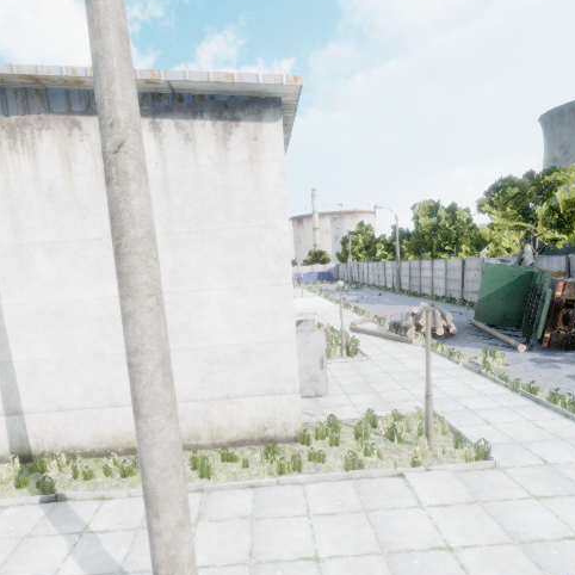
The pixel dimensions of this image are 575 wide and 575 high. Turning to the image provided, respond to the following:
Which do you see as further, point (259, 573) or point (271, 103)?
point (271, 103)

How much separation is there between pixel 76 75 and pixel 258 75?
3625 mm

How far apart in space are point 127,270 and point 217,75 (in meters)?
6.30

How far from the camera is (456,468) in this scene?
7.61m

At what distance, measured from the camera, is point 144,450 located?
10.8 feet

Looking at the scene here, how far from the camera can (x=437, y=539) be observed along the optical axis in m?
5.73

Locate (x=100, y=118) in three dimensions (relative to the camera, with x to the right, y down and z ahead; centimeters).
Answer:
(-156, -138, 322)

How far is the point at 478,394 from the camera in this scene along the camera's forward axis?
11893mm

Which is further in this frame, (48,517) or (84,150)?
(84,150)

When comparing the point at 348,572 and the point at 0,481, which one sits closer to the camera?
the point at 348,572

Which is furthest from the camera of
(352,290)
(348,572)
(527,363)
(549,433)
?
(352,290)

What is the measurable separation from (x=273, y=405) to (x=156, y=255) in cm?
656

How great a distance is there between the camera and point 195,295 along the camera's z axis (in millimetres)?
8819

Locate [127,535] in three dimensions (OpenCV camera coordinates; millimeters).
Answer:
(-2770, 4268, 6028)

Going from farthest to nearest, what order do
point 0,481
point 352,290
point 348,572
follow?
point 352,290
point 0,481
point 348,572

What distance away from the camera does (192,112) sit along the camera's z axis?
28.3 feet

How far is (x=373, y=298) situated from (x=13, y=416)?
3704 cm

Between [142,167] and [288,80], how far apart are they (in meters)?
5.88

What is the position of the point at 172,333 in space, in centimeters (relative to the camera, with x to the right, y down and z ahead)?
(-275, 111, 883)

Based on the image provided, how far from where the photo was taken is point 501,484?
7.11 meters

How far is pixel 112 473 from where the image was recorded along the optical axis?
7978mm

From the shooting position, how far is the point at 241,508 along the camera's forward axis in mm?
6567

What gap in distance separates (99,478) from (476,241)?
4167 cm
